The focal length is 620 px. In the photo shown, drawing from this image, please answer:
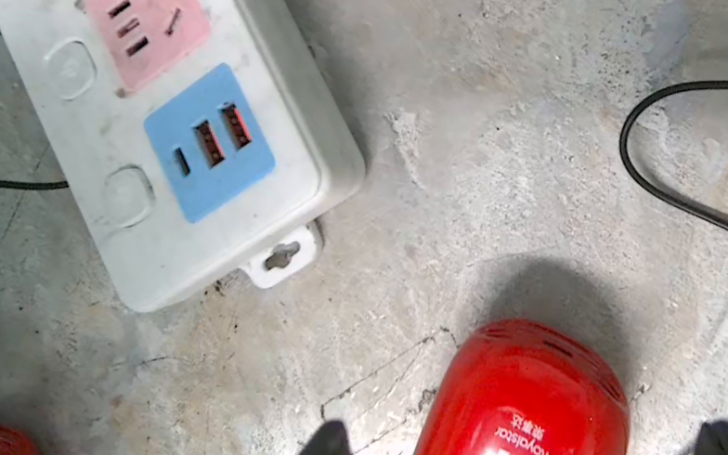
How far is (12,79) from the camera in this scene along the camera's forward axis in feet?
0.864

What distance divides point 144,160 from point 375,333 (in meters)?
0.088

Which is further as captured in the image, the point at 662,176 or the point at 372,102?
the point at 372,102

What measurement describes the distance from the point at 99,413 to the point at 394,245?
12.5 cm

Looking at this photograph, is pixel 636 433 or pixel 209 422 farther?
pixel 209 422

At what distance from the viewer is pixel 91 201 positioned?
21.8 cm

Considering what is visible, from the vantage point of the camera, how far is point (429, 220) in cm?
20.9

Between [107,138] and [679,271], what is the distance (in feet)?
0.589

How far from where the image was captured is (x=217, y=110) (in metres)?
0.198

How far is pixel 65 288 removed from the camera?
0.266 meters

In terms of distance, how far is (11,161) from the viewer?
26.8 centimetres

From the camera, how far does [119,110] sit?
21.1 cm

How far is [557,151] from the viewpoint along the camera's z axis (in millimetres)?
189

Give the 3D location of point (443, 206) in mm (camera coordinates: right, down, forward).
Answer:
(27, -7, 206)

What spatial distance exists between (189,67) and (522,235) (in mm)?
113

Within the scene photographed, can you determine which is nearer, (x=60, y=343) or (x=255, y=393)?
(x=255, y=393)

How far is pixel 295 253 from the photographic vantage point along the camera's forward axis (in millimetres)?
228

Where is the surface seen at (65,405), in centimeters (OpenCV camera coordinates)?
(-10.2, 5.5, 27.3)

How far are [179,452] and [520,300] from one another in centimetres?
13.2

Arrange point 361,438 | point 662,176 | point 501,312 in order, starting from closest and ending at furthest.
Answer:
point 662,176 < point 501,312 < point 361,438

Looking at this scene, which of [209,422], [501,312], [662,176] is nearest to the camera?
[662,176]

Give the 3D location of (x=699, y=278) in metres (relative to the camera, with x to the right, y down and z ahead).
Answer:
(0.102, 0.015, 0.179)

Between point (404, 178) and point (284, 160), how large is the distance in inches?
1.58
